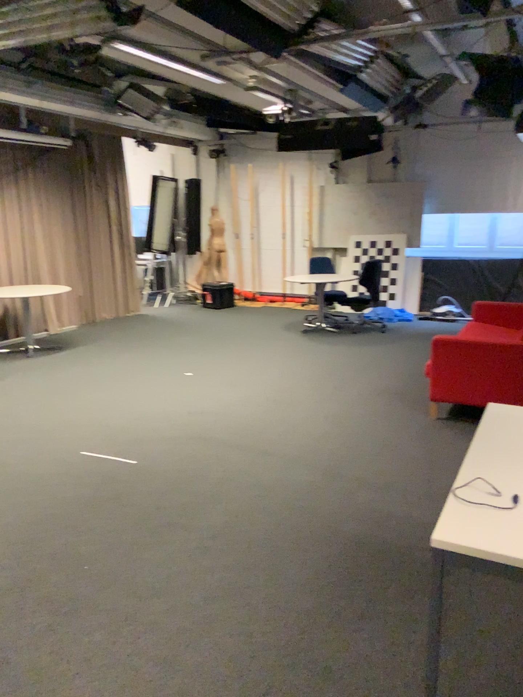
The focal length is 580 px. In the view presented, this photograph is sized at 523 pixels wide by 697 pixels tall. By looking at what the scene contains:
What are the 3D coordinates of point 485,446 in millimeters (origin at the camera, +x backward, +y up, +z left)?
(-1982, -363, -771)

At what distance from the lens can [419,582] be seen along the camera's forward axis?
2449 millimetres

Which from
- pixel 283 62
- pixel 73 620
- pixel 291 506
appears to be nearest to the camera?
pixel 73 620

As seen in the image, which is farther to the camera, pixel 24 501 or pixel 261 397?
pixel 261 397

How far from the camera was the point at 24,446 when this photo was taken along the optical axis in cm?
392

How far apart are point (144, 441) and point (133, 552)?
1392 millimetres

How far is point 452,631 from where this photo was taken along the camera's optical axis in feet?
6.98

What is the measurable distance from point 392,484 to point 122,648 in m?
1.78

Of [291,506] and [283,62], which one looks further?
[283,62]

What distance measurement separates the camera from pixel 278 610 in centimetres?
227

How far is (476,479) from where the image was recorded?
1728 millimetres

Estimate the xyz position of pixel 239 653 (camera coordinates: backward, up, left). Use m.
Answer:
(-2.04, -1.11, 0.07)

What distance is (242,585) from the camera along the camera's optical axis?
2422 millimetres

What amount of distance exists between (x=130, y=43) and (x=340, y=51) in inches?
61.0

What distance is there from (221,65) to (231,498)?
357 centimetres

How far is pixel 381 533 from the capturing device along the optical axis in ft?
9.22

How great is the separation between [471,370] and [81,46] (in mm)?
3418

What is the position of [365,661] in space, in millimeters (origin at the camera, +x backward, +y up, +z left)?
(-1999, -1111, -362)

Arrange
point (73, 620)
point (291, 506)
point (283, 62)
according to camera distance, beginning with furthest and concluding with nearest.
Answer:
point (283, 62) → point (291, 506) → point (73, 620)

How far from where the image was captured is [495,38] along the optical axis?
407 centimetres

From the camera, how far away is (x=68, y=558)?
103 inches

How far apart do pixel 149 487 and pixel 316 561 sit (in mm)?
1147
